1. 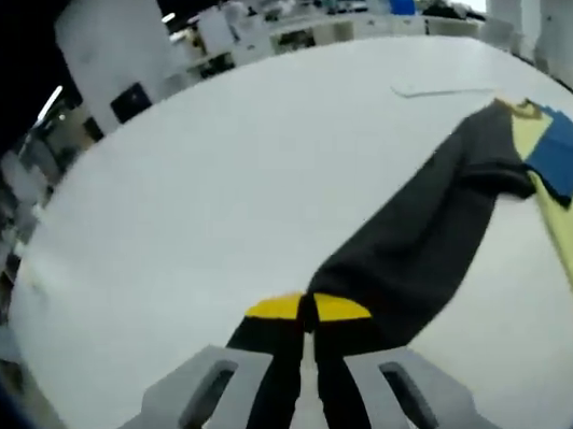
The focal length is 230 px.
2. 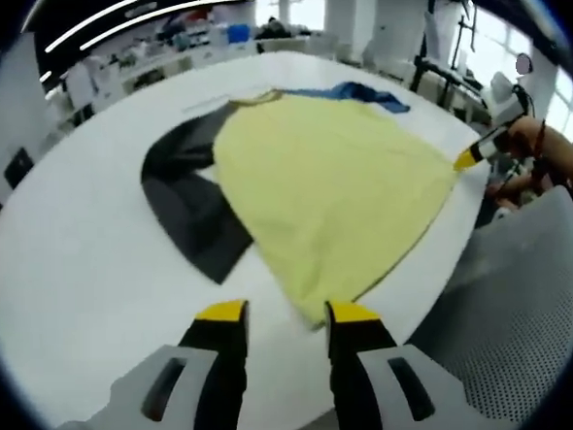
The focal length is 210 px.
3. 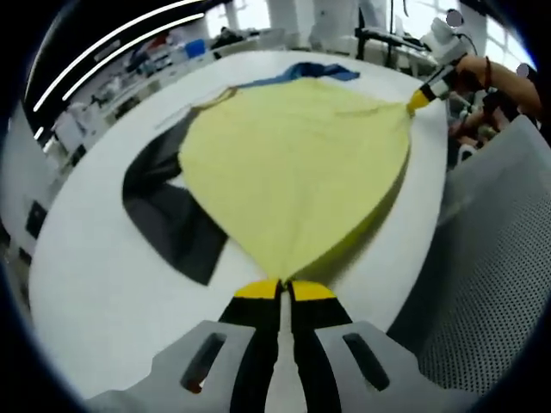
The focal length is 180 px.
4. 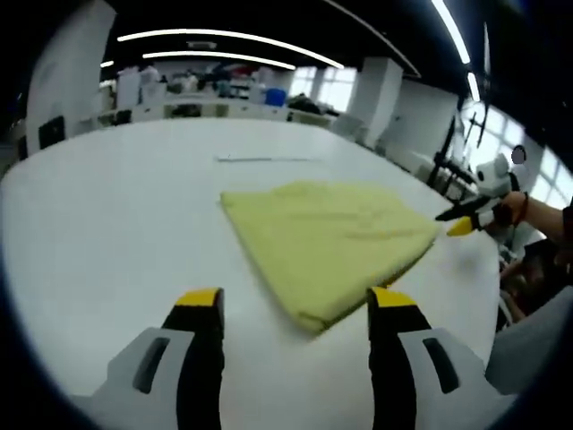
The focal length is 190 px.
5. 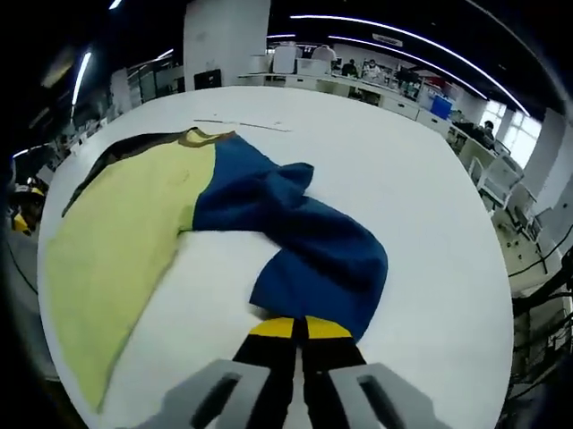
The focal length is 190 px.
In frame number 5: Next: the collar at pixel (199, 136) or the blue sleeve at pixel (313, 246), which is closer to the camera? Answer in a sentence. The blue sleeve is nearer.
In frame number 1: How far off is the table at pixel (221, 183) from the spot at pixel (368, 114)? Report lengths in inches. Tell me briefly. Around 9.2 inches, point to point.
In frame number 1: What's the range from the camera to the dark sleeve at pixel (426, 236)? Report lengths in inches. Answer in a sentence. That's 6.0 inches.
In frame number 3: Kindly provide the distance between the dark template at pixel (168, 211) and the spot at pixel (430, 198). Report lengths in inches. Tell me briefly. 12.1 inches or so.
